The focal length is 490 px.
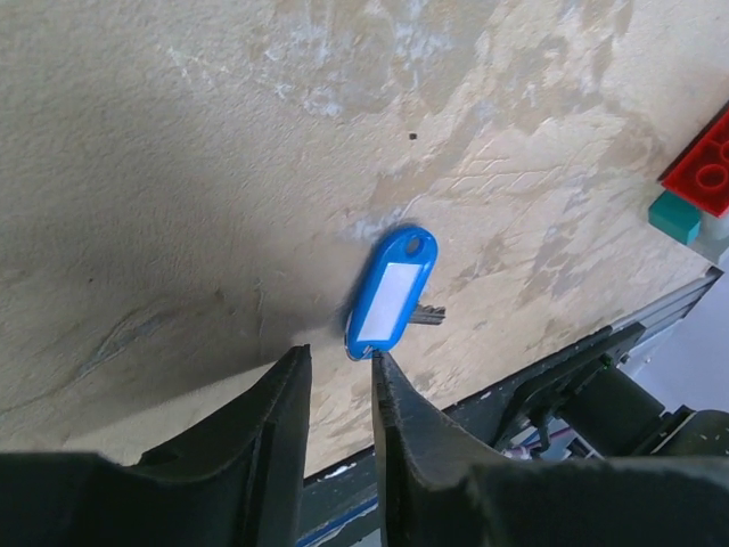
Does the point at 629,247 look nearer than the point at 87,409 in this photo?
No

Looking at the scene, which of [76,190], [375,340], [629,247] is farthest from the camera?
[629,247]

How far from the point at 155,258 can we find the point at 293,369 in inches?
1.65

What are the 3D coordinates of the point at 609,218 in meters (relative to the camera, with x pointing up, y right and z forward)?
(0.028, 0.126, 0.250)

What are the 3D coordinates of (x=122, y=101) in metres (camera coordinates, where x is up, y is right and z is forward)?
(0.028, -0.039, 0.079)

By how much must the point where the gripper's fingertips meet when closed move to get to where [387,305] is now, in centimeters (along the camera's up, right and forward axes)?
(1.5, 1.5, 0.8)

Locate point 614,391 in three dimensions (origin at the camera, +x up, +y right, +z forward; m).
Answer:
(-0.093, 0.198, 0.383)

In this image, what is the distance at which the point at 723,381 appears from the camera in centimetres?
58.9

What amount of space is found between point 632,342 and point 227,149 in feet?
1.512

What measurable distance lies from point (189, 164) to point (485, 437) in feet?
1.062

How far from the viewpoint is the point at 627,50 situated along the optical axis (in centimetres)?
15.9

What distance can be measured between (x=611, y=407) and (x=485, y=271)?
250 mm

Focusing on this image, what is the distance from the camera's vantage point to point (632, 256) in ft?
1.059

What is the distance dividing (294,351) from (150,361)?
37 mm

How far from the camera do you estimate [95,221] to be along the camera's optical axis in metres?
0.089

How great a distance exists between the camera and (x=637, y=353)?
0.560m

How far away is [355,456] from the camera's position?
0.799ft

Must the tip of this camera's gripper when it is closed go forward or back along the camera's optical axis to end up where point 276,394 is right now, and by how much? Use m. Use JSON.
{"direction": "back", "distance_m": 0.046}

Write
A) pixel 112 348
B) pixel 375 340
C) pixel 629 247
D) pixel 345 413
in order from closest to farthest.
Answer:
pixel 112 348, pixel 375 340, pixel 345 413, pixel 629 247

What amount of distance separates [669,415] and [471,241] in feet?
1.009

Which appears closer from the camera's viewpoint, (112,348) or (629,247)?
(112,348)

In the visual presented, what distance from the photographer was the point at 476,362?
0.267 meters

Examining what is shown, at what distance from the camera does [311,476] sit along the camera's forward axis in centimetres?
22.6

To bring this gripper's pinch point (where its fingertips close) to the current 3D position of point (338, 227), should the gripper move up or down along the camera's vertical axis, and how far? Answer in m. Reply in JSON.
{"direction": "up", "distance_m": 0.038}

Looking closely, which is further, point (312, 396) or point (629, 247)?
point (629, 247)

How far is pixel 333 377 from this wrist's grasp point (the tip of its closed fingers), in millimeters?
34

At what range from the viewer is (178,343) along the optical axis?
12.1 cm
